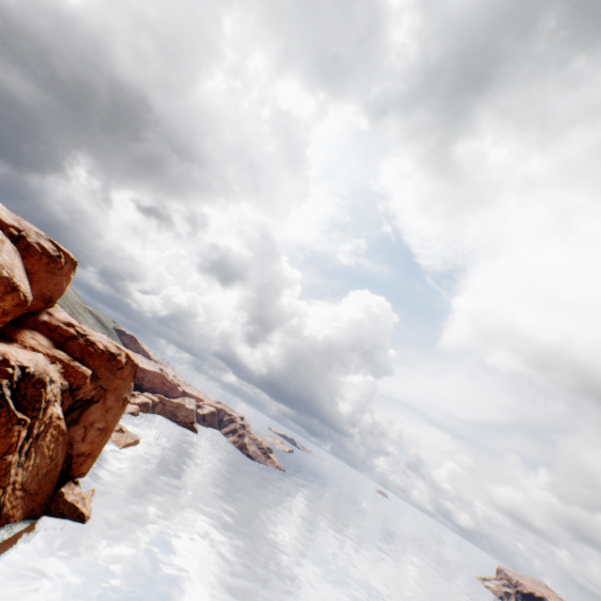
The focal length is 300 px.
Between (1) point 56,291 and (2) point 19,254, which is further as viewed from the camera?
(1) point 56,291

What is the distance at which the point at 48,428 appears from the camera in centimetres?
3725

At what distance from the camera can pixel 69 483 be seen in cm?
4078

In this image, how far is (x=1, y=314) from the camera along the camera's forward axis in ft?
105

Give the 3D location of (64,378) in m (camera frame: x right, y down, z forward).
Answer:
(-33.55, 11.14, 42.69)

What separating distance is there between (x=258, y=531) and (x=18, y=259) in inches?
2669

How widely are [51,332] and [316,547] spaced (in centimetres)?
7748

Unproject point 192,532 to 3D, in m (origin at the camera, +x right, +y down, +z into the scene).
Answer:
(-18.44, 39.52, 51.09)

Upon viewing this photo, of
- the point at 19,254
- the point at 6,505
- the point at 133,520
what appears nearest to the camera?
the point at 6,505

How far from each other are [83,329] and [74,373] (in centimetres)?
878

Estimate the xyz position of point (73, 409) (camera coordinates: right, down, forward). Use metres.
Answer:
(-34.13, 16.46, 45.22)

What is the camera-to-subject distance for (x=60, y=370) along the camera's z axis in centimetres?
4303

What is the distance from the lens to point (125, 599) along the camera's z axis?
32.1 m

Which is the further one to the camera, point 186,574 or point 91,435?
point 91,435

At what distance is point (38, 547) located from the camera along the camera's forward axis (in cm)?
3216

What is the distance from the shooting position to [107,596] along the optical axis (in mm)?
31281

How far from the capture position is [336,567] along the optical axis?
71.1 m

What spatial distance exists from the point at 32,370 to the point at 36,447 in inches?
440

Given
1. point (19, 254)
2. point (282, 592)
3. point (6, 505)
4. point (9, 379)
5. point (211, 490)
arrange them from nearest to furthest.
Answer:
point (9, 379) < point (6, 505) < point (19, 254) < point (282, 592) < point (211, 490)

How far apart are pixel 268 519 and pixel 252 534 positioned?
46.8ft

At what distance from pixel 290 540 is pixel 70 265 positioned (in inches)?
2941

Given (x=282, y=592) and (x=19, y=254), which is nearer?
(x=19, y=254)

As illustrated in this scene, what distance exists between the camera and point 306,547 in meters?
72.3
